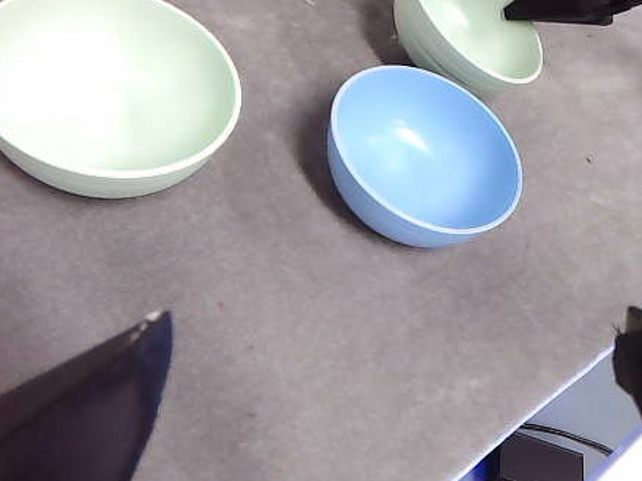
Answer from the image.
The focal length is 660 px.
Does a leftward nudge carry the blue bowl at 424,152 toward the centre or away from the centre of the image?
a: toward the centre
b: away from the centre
a
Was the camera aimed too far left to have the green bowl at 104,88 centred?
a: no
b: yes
a
